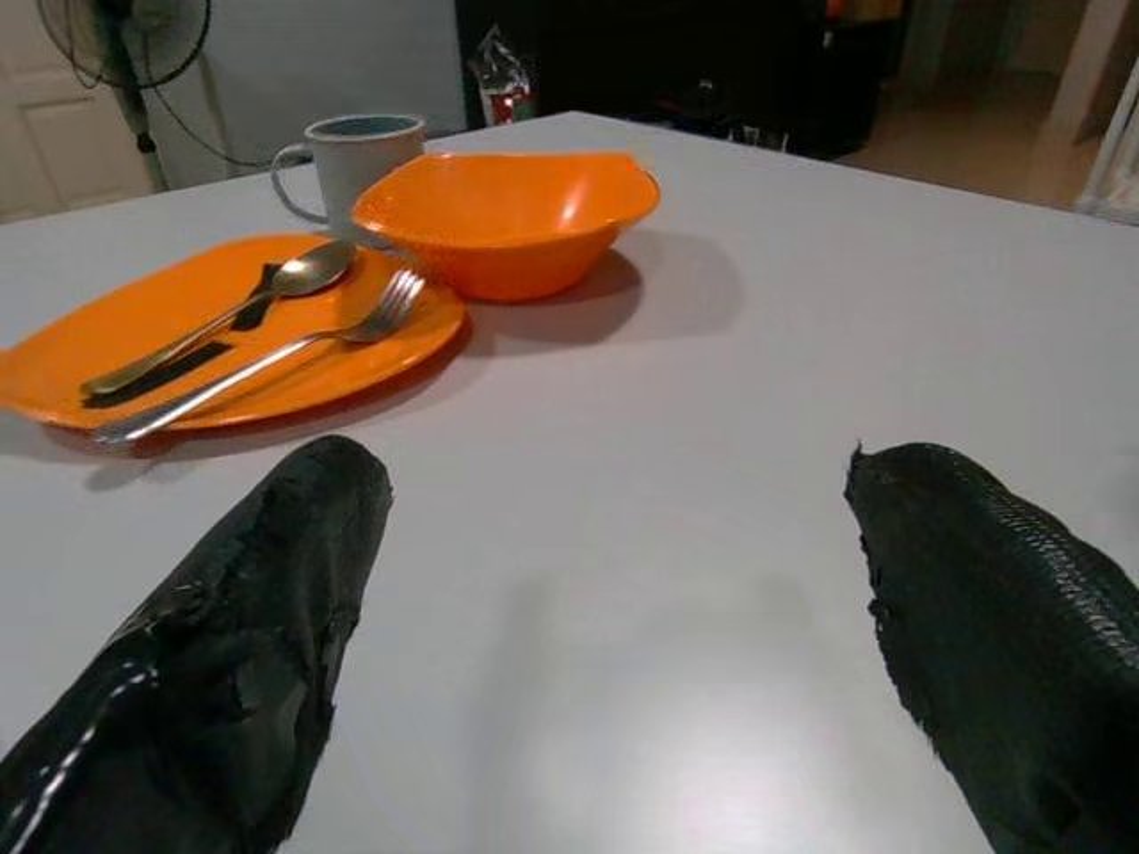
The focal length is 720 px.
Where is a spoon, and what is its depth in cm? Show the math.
Pixel: (306, 274)
Opposite edges: (81, 387), (355, 250)
Apparent size = sqrt((355 - 81)**2 + (387 - 250)**2) = 306 px
Physical size ~ 17.3 cm
Distance from the camera = focal length * physical size / apparent size = 720 * 17.3 / 306 = 40.7 cm
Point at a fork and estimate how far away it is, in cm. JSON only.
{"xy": [385, 319], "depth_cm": 39.3}
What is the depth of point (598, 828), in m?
0.176
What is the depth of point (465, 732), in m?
0.199
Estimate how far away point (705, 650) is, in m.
0.219
